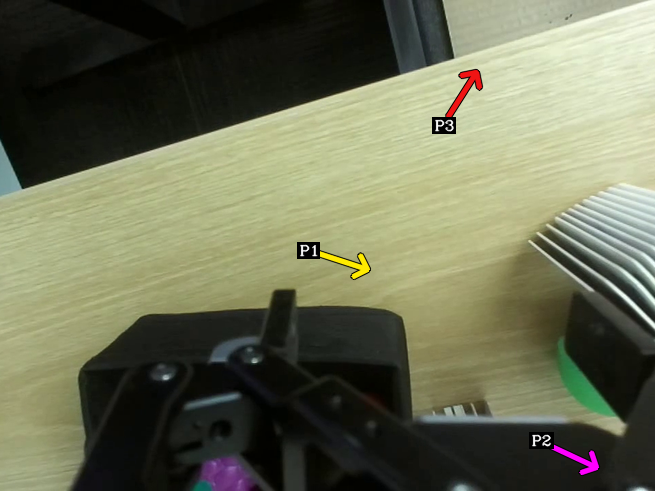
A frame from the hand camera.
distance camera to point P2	0.083 m
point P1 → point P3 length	0.127 m
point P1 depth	0.302 m
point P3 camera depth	0.269 m
